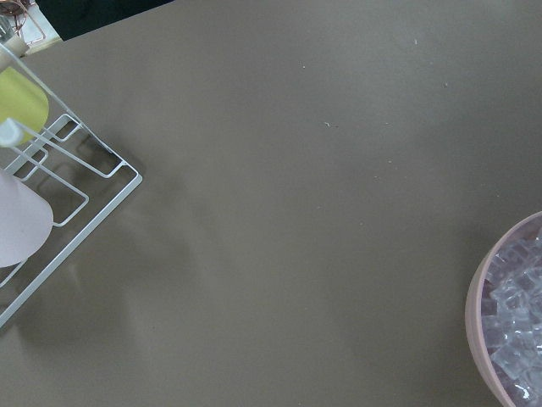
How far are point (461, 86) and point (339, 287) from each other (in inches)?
11.37

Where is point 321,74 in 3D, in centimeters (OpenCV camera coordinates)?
(6.2, -16.4, 49.1)

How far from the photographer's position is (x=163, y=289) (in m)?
0.413

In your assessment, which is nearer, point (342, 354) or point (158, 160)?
point (342, 354)

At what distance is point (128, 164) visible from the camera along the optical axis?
448mm

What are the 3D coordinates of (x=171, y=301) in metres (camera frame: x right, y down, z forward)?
(-0.104, 0.099, 0.409)

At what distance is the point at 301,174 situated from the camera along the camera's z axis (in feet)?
1.471

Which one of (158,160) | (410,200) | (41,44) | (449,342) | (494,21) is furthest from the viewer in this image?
(41,44)

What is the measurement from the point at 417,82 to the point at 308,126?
14.6cm

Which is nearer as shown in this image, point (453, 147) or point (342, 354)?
point (342, 354)

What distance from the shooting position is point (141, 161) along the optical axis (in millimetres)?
463

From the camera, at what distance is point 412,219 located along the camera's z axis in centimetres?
42.6

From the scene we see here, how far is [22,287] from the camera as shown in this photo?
418 mm

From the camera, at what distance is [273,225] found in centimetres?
43.0

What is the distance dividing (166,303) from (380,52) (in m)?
0.395

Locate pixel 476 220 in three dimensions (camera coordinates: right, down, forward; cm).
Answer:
(22.0, 1.5, 42.2)

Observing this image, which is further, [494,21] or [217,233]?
[494,21]

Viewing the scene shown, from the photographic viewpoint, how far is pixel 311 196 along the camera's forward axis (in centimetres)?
43.9

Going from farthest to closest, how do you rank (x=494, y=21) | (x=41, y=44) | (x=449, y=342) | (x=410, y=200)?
(x=41, y=44) → (x=494, y=21) → (x=410, y=200) → (x=449, y=342)

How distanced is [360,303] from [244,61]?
1.067 ft

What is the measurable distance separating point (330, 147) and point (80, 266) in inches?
12.09

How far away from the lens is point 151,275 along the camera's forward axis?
418 millimetres

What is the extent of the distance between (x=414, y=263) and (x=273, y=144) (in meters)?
0.203
